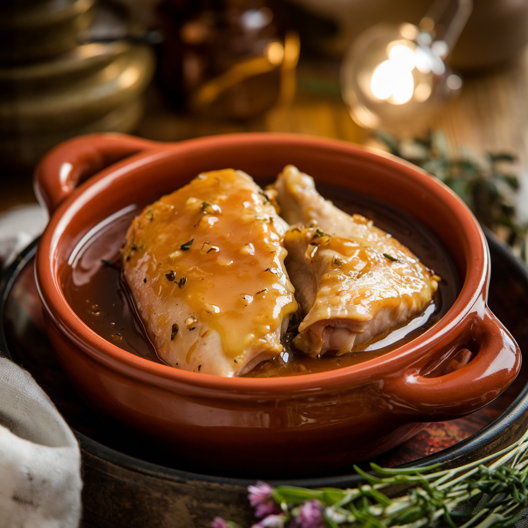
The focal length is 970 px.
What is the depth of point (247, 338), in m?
0.350
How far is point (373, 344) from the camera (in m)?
0.371
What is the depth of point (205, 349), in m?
0.353
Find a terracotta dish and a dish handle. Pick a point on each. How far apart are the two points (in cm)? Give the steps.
Terracotta dish: at (268, 403), depth: about 33.4 cm
Dish handle: at (465, 378), depth: about 34.3 cm
Offset across the image: about 7.0 cm
Depth offset = 34.3 - 33.4 = 0.9 cm
Total distance = sqrt(offset across the image^2 + depth offset^2) = sqrt(7.0^2 + 0.9^2) = 7.1 cm
